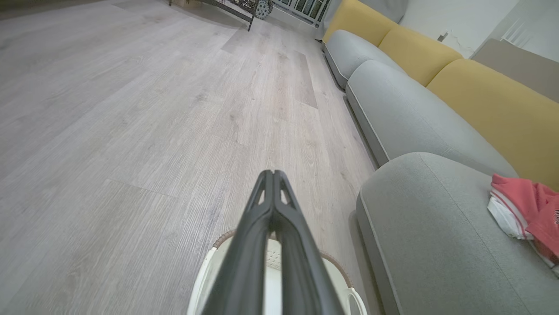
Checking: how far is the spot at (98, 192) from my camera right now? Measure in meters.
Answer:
about 0.504 meters
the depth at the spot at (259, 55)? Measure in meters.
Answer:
about 1.683 meters
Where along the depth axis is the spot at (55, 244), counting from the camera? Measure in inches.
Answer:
about 15.7 inches
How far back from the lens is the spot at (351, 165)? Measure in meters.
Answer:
about 1.047 meters
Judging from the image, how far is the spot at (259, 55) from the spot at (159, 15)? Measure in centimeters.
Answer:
about 74.9 centimeters
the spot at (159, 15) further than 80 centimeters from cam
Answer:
yes
